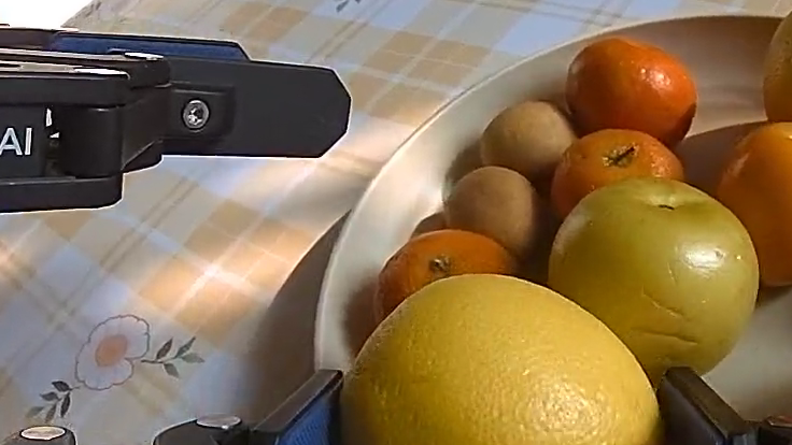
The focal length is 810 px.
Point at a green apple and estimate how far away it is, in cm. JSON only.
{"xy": [655, 276], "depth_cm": 15.5}
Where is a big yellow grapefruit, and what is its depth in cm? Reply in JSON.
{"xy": [505, 427], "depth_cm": 10.9}
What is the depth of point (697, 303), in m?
0.155
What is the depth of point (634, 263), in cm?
15.7
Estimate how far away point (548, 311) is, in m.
0.122
